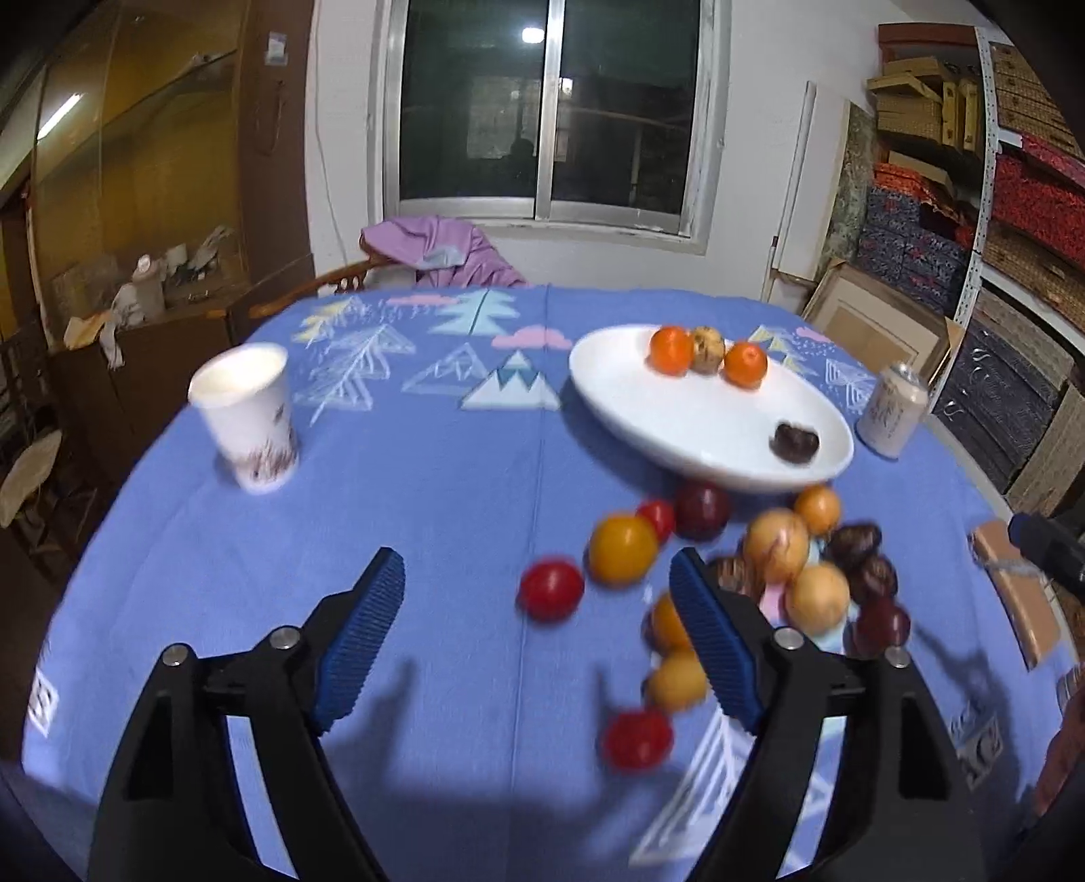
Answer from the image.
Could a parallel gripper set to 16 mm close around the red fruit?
no

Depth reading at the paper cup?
212 mm

